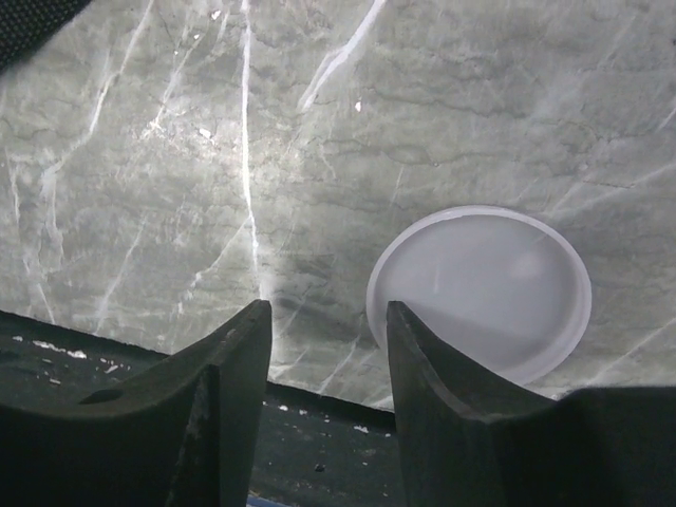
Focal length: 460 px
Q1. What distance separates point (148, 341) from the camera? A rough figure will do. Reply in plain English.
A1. The depth of point (148, 341) is 18 centimeters.

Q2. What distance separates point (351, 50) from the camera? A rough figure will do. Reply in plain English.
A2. Measured from the camera, point (351, 50) is 12 centimeters away.

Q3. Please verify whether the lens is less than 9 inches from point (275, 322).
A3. yep

